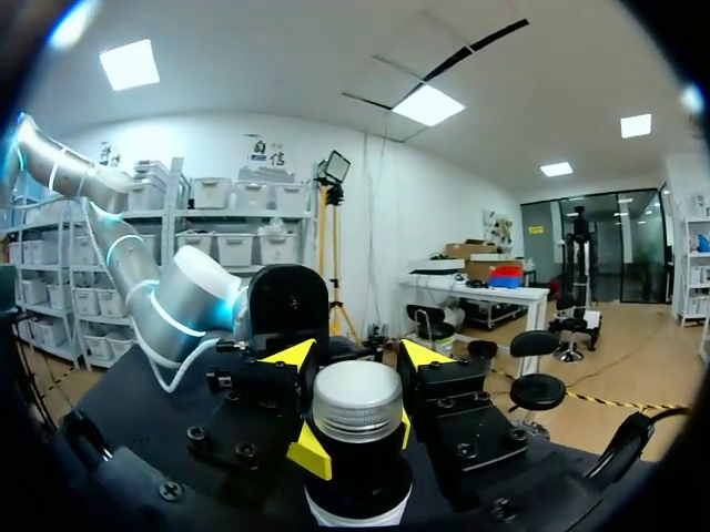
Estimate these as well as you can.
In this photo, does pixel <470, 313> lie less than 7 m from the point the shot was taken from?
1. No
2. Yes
2. Yes
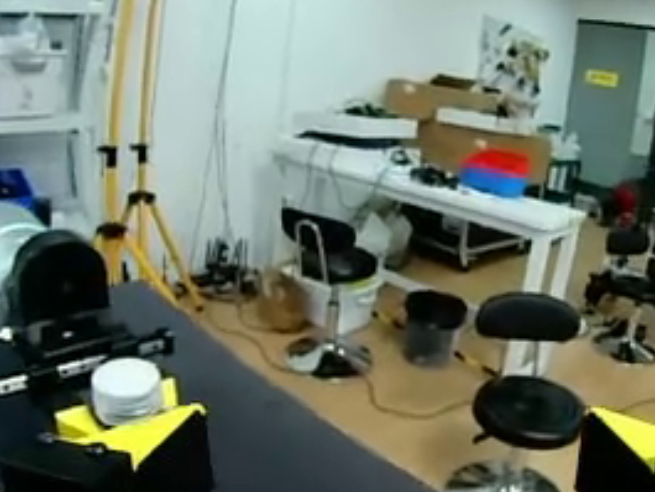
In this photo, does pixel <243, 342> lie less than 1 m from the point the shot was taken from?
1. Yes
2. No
2. No
